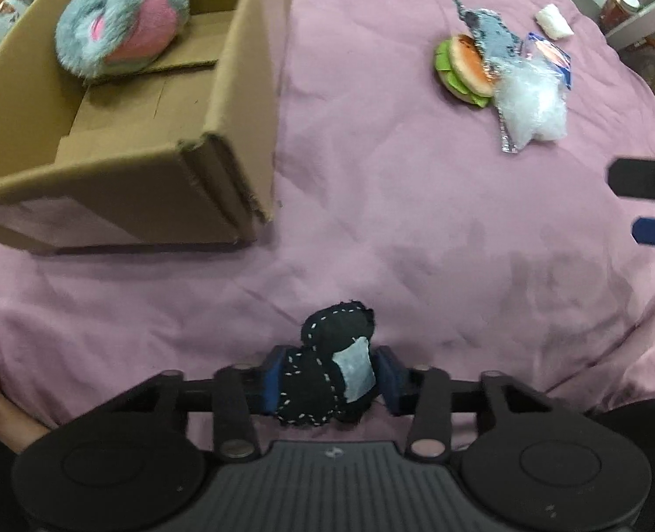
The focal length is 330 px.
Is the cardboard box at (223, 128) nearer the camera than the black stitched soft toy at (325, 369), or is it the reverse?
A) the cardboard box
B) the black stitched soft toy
A)
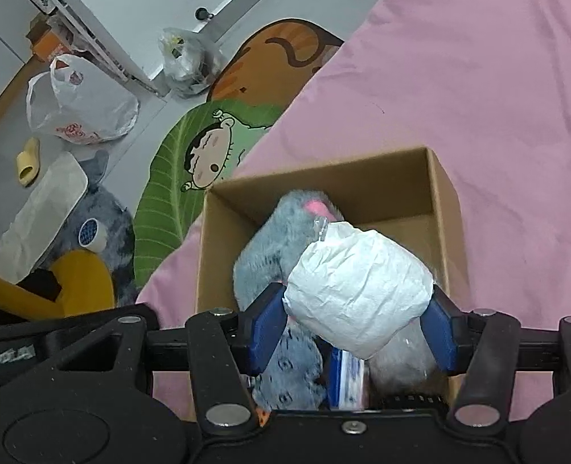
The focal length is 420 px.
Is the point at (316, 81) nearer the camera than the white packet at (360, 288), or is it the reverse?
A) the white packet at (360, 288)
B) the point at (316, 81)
A)
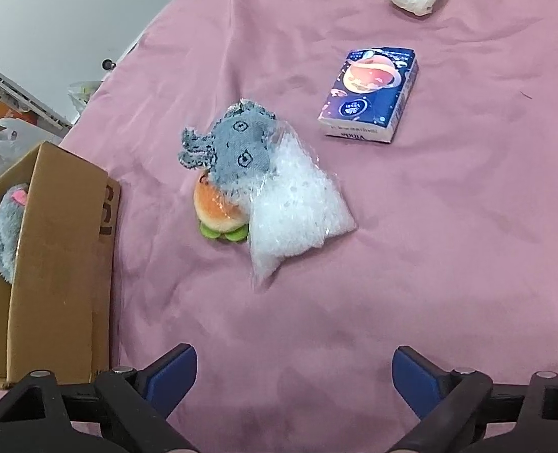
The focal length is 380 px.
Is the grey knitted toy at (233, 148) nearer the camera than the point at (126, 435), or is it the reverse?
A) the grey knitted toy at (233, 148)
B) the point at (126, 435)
B)
